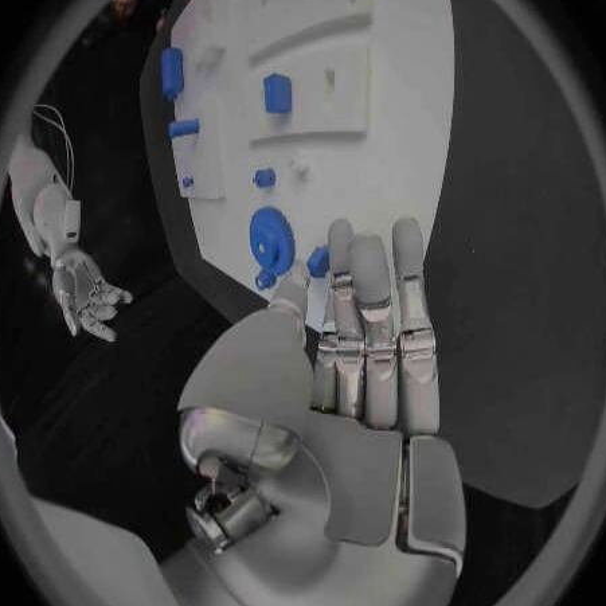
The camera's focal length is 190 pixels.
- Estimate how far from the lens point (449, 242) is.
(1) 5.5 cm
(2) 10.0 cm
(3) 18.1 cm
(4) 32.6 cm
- 2
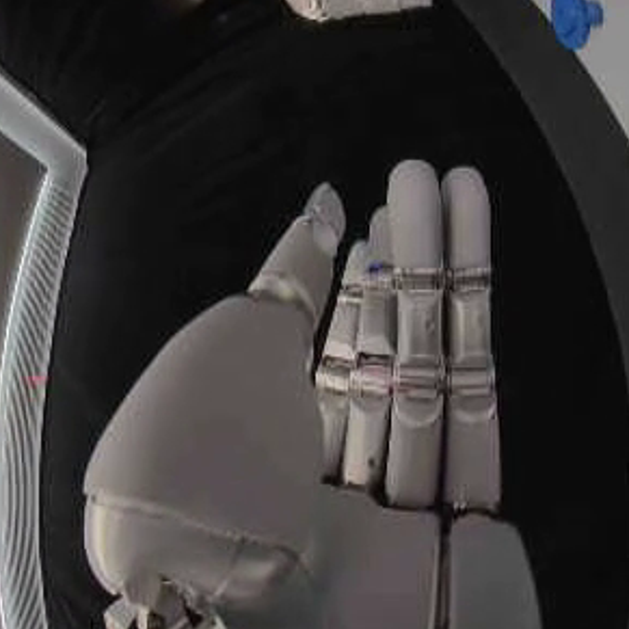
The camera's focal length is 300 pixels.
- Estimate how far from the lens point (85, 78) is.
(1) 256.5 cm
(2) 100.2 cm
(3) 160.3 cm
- 2
